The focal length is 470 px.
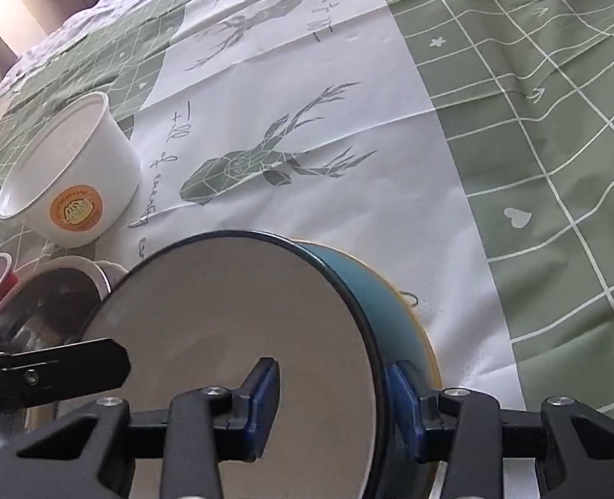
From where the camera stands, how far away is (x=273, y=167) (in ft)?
1.124

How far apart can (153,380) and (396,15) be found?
39.2 cm

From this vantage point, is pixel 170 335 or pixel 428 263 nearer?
pixel 170 335

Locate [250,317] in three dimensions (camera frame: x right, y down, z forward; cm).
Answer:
(-1.9, 2.3, 15.8)

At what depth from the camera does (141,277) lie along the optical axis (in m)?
0.172

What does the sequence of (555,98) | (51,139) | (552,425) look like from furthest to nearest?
(51,139) → (555,98) → (552,425)

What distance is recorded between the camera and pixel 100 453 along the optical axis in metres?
0.067

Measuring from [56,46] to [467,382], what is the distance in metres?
1.434

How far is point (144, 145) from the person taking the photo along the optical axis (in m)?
0.460

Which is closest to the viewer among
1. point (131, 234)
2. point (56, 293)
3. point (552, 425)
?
point (552, 425)

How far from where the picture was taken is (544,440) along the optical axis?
3.15 inches

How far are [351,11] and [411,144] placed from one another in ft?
0.795

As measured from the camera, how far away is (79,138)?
0.407 metres

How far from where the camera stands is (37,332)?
0.322m

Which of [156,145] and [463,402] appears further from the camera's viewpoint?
[156,145]

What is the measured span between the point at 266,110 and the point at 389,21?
14.9 cm

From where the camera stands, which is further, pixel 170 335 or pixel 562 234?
pixel 562 234

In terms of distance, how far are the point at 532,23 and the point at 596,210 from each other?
0.687 feet

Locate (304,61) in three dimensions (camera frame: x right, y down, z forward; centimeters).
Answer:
(-0.3, -17.6, 42.1)

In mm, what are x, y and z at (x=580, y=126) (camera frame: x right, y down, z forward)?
(162, -74, 242)

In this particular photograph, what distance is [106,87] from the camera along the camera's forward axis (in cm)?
64.4

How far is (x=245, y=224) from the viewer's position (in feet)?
1.052

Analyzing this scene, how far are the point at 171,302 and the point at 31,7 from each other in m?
2.247
